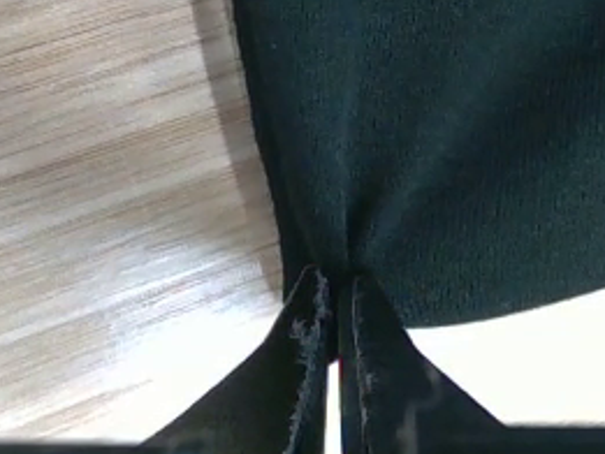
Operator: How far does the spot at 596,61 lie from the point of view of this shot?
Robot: Looks like 15.5 centimetres.
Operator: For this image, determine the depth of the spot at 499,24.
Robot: The spot at 499,24 sits about 14.4 centimetres away.
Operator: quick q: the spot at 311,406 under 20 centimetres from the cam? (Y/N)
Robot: Y
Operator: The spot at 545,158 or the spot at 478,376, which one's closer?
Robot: The nearer one is the spot at 545,158.
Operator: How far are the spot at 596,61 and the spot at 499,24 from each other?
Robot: It comes to 2.3 centimetres.
